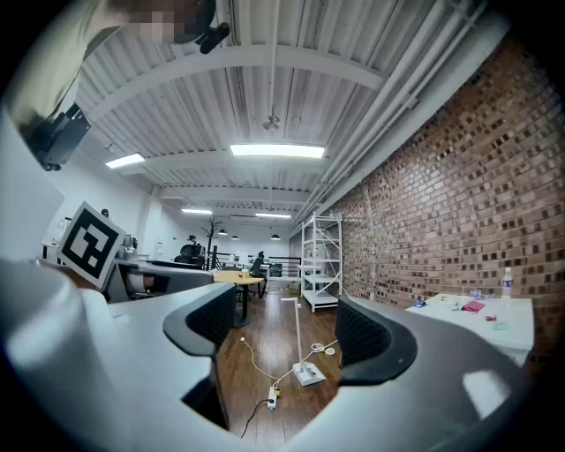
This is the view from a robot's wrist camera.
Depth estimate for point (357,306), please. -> Its depth is about 0.067 m.
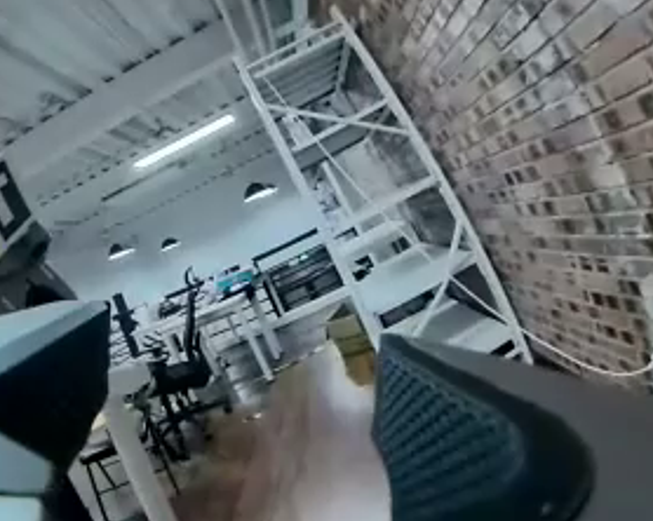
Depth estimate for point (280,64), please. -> Its depth is about 1.526 m.
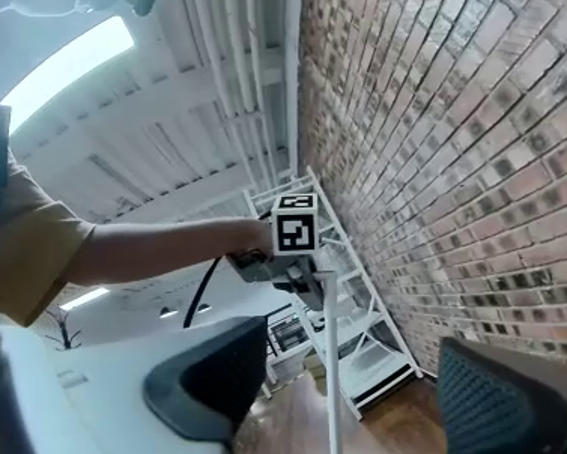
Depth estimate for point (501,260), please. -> Its depth is about 0.454 m.
